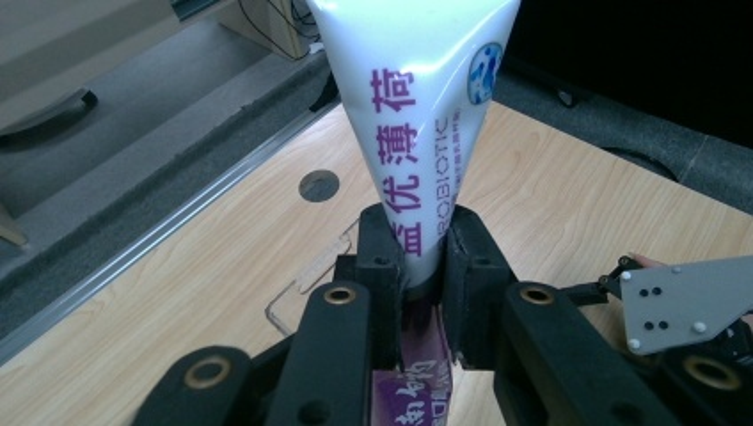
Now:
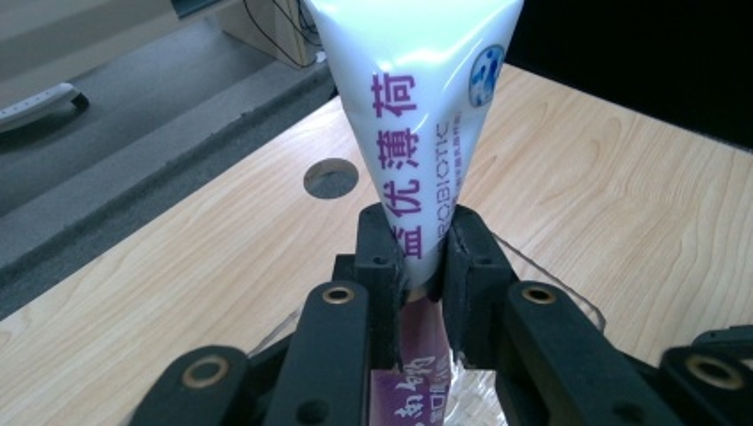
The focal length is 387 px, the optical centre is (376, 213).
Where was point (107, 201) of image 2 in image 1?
[124, 193]
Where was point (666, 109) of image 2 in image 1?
[631, 96]
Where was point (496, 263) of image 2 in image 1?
on the gripper
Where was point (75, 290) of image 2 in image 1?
[141, 272]
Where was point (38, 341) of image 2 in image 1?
[122, 307]
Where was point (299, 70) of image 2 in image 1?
[293, 62]
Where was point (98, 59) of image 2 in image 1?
[109, 63]
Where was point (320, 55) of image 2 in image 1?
[313, 47]
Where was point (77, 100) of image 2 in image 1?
[86, 97]
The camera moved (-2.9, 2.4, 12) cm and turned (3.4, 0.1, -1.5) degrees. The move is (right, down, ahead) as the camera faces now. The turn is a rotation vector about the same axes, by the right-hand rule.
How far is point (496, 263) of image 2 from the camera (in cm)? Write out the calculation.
Same point in image 1: it moves with the camera, so can't triangulate
Depth ~ 7.7 cm
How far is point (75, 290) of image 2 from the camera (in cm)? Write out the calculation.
Same point in image 1: (141, 272)
Lens distortion: small
Without the rotation = (141, 272) rotated by (-3.4, -0.1, 1.5) degrees = (136, 290)
Shift in x = 136 - 75 = 61 px
Pixels from centre = 136 - 376 = -240 px
Depth = (focal length * move right - pixels from centre * move ahead) / shift = (387 * (-2.9) - (-240) * 12) / 61 = (-1122.3 - (-2880)) / 61 = 1757.7 / 61 = 28.8 cm
